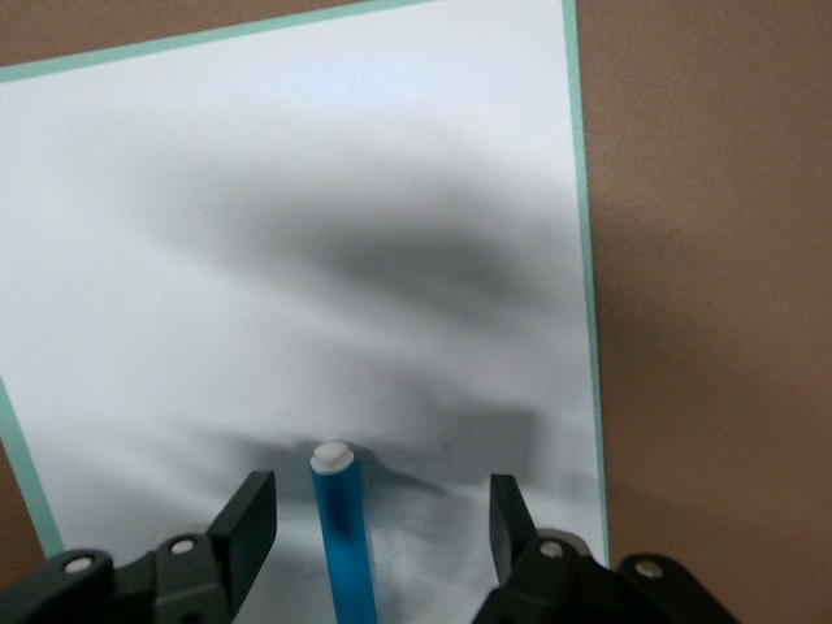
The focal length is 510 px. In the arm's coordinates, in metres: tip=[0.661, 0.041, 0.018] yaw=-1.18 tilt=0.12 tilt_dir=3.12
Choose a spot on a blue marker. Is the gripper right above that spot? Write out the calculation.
Blue marker: at (343, 533)
Spot straight below the gripper: (391, 465)
Offset right in the picture ≈ -0.016 m
Offset up in the picture ≈ -0.020 m
Picture right, in the arm's axes = (cos(yaw), sin(yaw)) = (cos(-1.18), sin(-1.18)) = (0.381, -0.925)
Picture up, in the arm's axes = (-sin(yaw), cos(yaw)) = (0.925, 0.381)
Move = offset right × picture right + offset up × picture up = -0.016 × (0.381, -0.925) + (-0.020) × (0.925, 0.381) = (-0.025, 0.007) m
Goal = tip + move = (0.661, 0.041) + (-0.025, 0.007) = (0.636, 0.048) m
Length of the move = √((-0.025)² + 0.007²) = 0.026 m
Lined up (within 0.02 m)? 0.026 ≥ 0.02, so no
